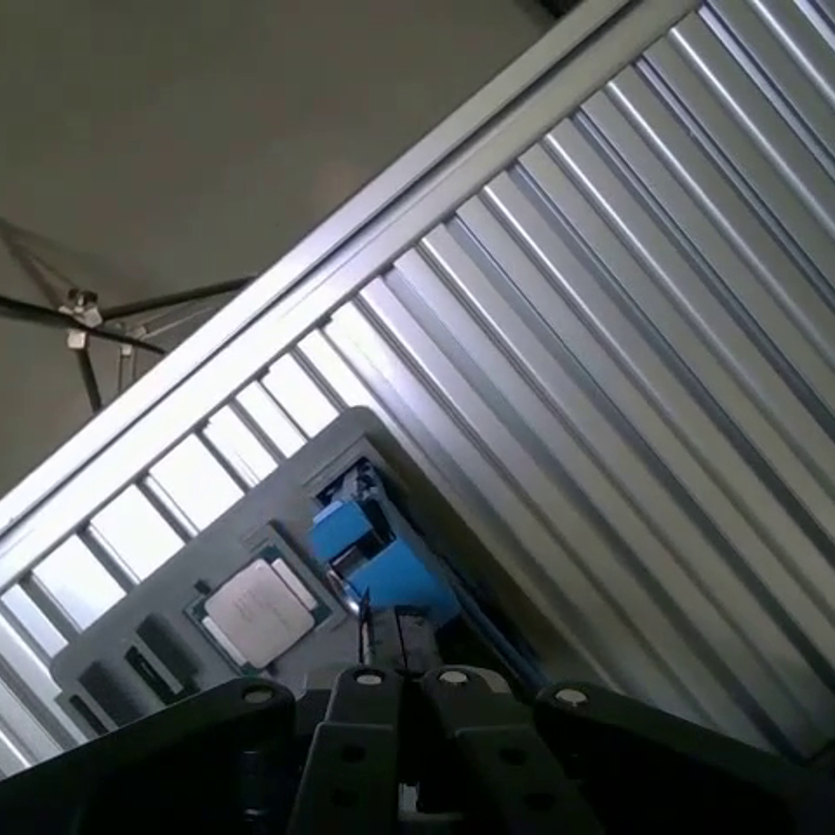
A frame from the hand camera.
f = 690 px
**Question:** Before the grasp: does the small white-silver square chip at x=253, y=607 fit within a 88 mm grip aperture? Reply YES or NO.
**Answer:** YES

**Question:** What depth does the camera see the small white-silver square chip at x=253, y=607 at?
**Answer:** About 13 in from the camera.

